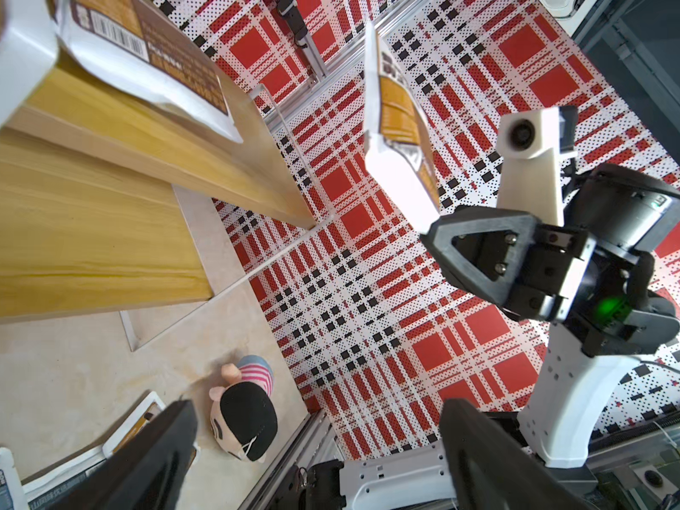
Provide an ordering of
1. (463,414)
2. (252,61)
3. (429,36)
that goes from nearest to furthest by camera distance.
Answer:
(463,414) < (252,61) < (429,36)

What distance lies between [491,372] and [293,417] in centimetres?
46.6

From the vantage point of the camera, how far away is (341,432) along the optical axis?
780 mm

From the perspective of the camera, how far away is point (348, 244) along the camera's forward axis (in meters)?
0.781

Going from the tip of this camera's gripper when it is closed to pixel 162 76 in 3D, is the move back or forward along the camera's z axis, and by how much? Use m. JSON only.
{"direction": "forward", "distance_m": 0.033}

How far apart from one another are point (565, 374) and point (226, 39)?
76.8cm

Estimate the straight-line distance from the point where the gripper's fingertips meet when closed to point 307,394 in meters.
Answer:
0.783

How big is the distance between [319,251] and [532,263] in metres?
0.611

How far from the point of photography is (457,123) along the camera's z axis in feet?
2.347

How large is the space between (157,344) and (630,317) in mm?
586

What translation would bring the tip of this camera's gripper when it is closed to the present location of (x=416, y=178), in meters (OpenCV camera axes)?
(0.047, -0.087, 0.058)

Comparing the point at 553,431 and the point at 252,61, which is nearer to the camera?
the point at 553,431

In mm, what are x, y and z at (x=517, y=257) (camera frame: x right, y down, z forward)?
(129, 1, 222)

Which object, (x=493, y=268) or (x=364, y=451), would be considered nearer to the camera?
(x=493, y=268)

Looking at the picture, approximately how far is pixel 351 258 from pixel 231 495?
522 millimetres

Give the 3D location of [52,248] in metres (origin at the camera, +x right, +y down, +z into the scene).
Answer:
(-0.250, -0.005, 0.228)

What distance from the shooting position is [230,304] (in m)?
0.662

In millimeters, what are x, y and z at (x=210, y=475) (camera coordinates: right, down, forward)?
(-199, 314, 425)

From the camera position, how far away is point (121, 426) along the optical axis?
347 millimetres

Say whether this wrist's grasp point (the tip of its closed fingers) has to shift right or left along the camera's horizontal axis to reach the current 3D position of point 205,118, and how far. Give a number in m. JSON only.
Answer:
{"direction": "left", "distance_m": 0.067}

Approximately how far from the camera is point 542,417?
0.392 metres

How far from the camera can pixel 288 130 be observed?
32.68 inches

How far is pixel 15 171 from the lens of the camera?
229mm

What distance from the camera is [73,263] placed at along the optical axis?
0.780 feet

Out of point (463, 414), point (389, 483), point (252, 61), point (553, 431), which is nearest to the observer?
point (463, 414)

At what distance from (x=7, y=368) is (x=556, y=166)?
551 mm
